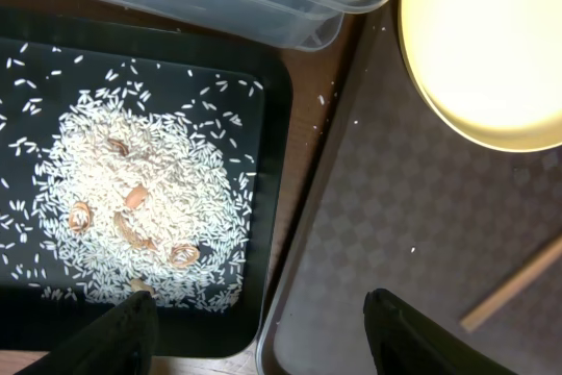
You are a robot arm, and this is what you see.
1. What is the forward (approach-axis) distance from the jaw tips to the black tray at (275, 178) (centimeters)? Just the number.
12.5
2. In the direction the gripper is pointing, how far off is the rice (centimeters)? Just the number.
12.6
3. Gripper pointing at the rice with under 3.1 cm of offset from its axis? Write 1 for yes and 0 for no.
0
